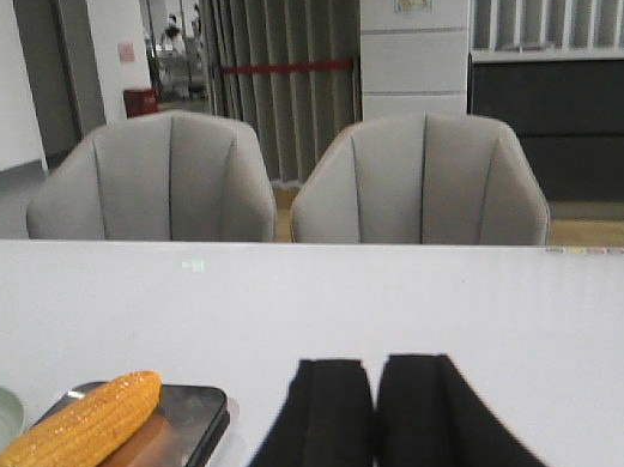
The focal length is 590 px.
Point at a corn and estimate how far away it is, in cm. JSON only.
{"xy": [67, 444], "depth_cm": 37.7}
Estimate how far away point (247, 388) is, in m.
0.550
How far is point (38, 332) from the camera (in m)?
0.678
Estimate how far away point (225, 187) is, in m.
1.197
